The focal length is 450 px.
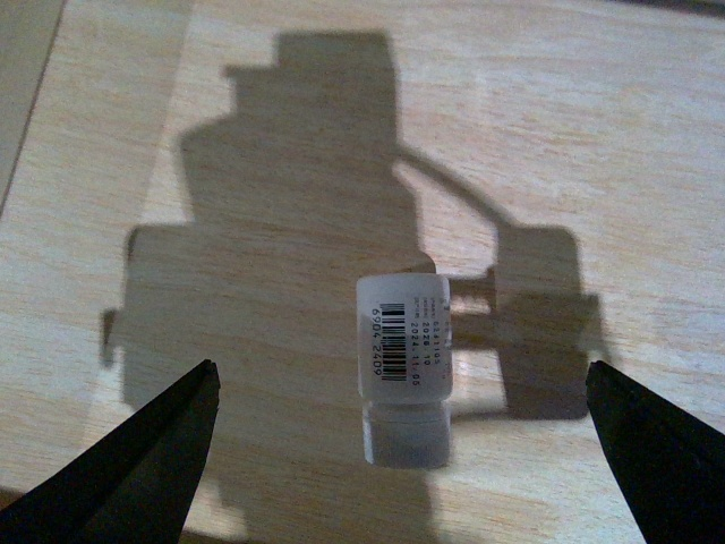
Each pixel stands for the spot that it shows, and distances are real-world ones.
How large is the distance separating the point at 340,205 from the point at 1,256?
5.10 inches

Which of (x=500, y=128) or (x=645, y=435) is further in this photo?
(x=500, y=128)

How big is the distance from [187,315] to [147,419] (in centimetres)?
9.0

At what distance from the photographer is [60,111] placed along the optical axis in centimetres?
17.5

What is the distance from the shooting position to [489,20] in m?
0.17

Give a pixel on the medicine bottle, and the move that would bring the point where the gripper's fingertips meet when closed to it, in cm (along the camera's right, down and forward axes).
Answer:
[406, 370], offset (0.4, 0.4, 2.9)

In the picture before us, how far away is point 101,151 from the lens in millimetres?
173

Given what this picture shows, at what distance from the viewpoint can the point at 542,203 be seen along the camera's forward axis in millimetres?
164

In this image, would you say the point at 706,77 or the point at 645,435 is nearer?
the point at 645,435

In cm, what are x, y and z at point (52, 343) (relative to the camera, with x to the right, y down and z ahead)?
(-11.4, 2.4, 16.4)

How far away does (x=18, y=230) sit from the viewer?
0.17m

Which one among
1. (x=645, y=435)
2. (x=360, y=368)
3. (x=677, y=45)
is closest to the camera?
(x=645, y=435)

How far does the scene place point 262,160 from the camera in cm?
17.0

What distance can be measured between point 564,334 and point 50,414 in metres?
0.19

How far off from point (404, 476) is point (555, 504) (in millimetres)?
52

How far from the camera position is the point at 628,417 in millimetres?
87

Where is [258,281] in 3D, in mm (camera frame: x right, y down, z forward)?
(-38, 2, 164)

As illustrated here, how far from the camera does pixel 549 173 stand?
165 mm
